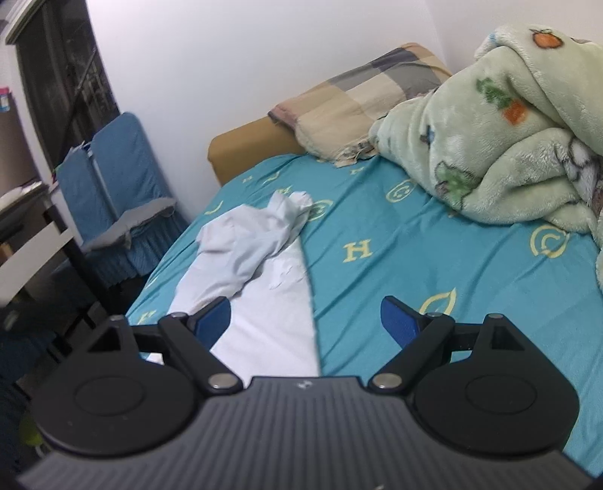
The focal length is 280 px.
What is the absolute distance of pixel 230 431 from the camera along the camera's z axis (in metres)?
0.041

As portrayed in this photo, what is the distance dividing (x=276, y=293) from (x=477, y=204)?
29.8 cm

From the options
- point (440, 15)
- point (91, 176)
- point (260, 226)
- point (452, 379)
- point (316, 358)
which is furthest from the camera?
point (91, 176)

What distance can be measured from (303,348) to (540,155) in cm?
36.9

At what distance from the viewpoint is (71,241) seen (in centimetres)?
67.5

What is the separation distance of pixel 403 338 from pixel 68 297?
1.706 m

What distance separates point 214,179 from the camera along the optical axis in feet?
4.192

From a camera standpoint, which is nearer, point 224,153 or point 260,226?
point 260,226

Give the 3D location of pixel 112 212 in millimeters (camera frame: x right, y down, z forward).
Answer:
(-1124, -116, 1342)

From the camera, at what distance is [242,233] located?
19.47 inches

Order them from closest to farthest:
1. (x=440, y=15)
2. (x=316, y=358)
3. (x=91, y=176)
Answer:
(x=316, y=358)
(x=440, y=15)
(x=91, y=176)

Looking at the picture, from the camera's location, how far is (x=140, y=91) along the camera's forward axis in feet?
3.503

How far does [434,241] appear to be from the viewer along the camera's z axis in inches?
14.85

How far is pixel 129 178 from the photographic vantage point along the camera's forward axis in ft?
3.999

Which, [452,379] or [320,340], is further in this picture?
[320,340]

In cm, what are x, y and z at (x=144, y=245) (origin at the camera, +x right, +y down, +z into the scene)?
(-65.8, 5.6, 101.1)

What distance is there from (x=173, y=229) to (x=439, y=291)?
1.221 meters

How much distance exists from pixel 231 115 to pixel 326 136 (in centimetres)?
54.3

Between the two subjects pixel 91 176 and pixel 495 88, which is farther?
pixel 91 176

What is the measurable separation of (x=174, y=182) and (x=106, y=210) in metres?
0.491

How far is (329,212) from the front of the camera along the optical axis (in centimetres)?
53.5

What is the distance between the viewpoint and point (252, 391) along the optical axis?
0.053 meters

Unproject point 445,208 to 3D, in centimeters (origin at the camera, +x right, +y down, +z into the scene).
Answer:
(23.1, -4.0, 42.6)
